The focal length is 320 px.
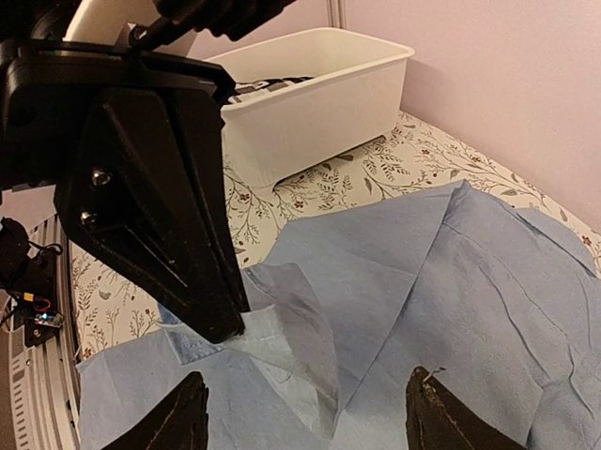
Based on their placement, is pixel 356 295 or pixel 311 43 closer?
pixel 356 295

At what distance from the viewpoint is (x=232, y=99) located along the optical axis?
17.71 inches

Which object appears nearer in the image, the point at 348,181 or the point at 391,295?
the point at 391,295

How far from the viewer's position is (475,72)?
0.448 m

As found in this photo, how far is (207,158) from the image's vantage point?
96mm

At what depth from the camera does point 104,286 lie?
1.311 feet

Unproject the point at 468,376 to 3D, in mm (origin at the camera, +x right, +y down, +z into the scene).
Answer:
(160, 148, 256)

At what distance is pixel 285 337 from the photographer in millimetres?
90

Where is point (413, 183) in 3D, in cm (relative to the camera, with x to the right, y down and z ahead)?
(17.2, -6.2, 47.2)

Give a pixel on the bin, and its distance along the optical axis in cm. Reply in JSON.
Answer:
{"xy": [319, 103], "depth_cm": 41.0}

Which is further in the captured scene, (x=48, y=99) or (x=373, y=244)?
(x=373, y=244)

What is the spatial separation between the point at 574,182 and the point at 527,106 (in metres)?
0.143

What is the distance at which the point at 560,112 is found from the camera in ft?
1.146

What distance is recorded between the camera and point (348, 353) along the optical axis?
0.302 meters

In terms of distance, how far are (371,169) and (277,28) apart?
0.387 m

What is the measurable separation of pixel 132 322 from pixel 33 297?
0.540 feet

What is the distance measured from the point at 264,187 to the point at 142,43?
0.389 meters

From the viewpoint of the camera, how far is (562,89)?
32.7 centimetres
